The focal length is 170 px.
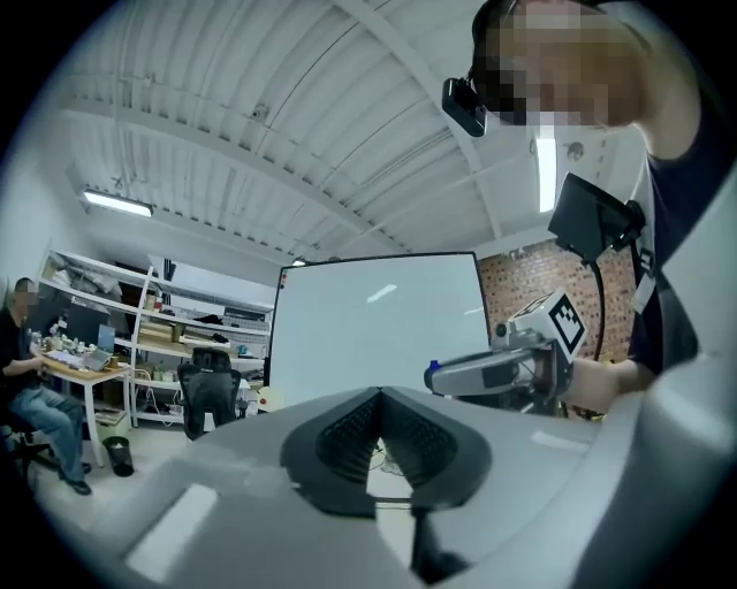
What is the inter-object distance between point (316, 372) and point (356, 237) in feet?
6.057

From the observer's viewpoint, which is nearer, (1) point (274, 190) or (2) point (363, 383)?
(2) point (363, 383)

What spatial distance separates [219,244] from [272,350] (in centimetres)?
274.3

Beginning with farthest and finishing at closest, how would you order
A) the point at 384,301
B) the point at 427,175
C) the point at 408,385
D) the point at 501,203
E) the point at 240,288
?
1. the point at 240,288
2. the point at 501,203
3. the point at 427,175
4. the point at 384,301
5. the point at 408,385

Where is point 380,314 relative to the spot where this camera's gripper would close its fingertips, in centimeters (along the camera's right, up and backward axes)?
(2.4, -2.8, -73.4)

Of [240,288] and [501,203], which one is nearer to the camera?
[501,203]

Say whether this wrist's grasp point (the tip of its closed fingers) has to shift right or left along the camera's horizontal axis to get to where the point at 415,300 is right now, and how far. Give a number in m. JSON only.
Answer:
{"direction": "right", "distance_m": 0.193}

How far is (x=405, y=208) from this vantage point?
69.97 inches

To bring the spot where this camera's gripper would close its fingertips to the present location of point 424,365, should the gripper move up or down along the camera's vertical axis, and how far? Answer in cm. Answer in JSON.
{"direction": "down", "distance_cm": 25.2}

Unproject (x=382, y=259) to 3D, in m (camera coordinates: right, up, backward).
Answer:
(0.048, 0.210, -0.925)

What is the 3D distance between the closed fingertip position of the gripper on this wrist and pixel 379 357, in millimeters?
714

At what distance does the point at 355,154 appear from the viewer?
1296 mm

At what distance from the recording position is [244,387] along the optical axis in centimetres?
151.0

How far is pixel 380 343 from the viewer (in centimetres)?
80.5

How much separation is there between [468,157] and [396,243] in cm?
161.0

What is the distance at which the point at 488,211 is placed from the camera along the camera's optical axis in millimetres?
1693

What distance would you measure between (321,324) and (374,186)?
61.35 inches

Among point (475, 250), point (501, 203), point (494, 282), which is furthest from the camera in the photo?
point (475, 250)

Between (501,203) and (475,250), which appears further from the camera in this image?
(475,250)

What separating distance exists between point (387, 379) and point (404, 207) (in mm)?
1761

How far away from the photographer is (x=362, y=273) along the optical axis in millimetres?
920

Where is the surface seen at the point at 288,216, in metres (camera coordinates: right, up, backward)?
(-1.104, 1.051, -1.989)

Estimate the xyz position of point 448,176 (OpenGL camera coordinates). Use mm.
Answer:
(754, 1236, -1473)

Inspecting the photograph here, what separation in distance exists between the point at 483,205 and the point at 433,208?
63.8 cm

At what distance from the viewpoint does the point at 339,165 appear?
55.04 inches

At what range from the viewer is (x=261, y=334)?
7.127 ft

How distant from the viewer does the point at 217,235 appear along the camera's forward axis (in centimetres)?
197.6
